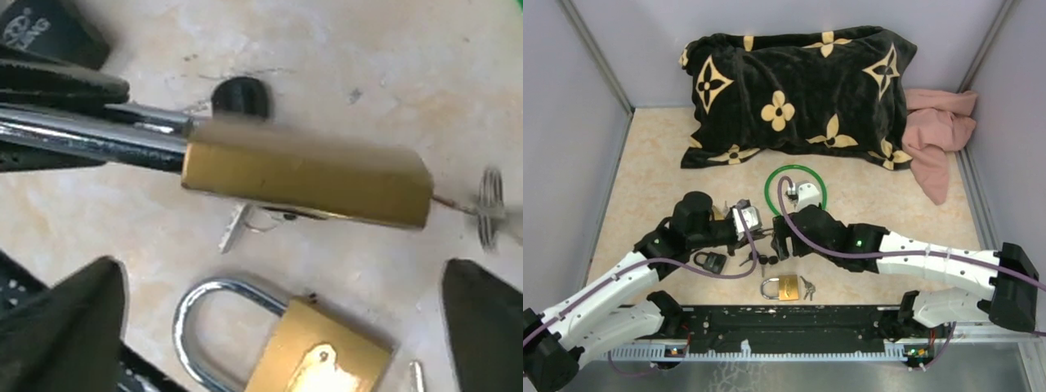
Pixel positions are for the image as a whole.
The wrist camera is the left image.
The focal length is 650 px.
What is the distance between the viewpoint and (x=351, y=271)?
0.30 metres

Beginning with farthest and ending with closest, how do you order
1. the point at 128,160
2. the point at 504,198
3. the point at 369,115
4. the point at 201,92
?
the point at 201,92 > the point at 369,115 > the point at 504,198 > the point at 128,160

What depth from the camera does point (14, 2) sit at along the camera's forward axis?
0.33 m

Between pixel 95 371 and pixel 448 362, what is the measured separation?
196 millimetres

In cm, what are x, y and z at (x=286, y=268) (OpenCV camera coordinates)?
(1.2, 3.3, 30.7)

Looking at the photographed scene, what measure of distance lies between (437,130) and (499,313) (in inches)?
7.24

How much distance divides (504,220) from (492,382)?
172 millimetres

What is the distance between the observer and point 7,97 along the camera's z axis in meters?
0.13

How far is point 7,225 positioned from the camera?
0.36 metres

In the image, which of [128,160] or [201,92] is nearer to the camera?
[128,160]

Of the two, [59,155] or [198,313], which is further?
[198,313]

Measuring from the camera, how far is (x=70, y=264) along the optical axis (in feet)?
1.15

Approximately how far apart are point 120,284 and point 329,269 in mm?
169

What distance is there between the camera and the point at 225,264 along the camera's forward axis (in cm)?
31.9

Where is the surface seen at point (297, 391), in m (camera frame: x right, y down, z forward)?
(0.016, 0.086, 0.288)

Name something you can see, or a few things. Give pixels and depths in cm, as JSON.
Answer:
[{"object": "brass padlock", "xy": [303, 172], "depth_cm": 11.5}]

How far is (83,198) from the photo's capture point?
0.35 m

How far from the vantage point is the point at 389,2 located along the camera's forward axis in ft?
0.95
